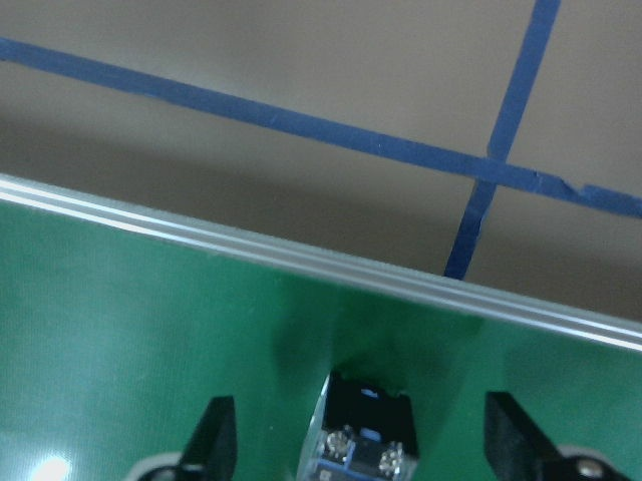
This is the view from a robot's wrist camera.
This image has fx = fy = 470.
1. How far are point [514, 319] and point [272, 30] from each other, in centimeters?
15.1 cm.
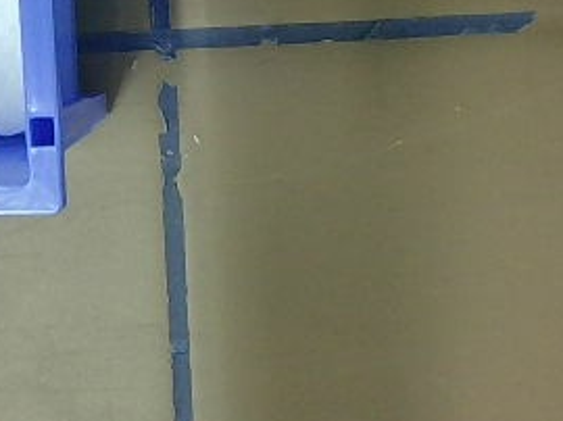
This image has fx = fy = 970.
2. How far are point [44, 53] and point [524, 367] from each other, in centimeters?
30.4 cm.
